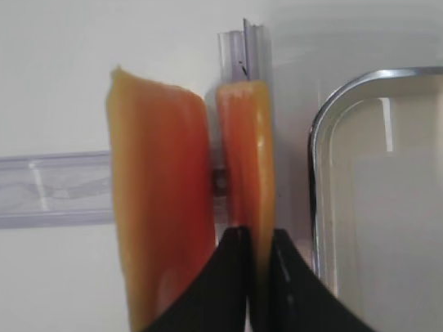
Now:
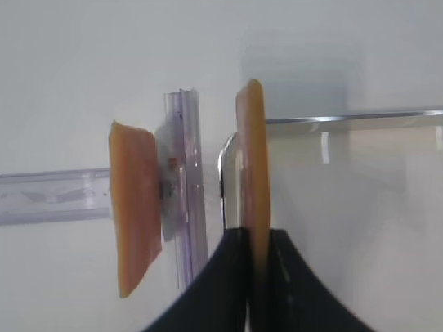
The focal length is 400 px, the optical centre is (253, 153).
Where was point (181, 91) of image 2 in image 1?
[245, 25]
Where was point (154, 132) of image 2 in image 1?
[204, 94]
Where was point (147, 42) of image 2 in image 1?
out of view
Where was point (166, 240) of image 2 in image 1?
hidden
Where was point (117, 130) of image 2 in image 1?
[123, 84]
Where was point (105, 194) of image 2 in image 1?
hidden
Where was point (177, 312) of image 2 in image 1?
on the gripper
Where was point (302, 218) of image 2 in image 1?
[435, 227]
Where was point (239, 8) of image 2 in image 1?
out of view
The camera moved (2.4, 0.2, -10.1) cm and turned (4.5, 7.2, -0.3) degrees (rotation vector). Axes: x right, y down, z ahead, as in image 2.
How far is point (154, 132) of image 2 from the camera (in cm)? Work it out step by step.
In image 1: (204, 94)
Lens distortion: small
With the camera's turn undone = (204, 94) rotated by (-4.5, -7.2, 0.3) degrees = (153, 124)
Parallax in y = 124 - 132 = -8 px, too small to triangulate
Depth by eye ≈ 27.9 cm
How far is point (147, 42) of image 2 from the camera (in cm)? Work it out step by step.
In image 1: out of view, so can't triangulate
Depth by eye ≈ 27.3 cm
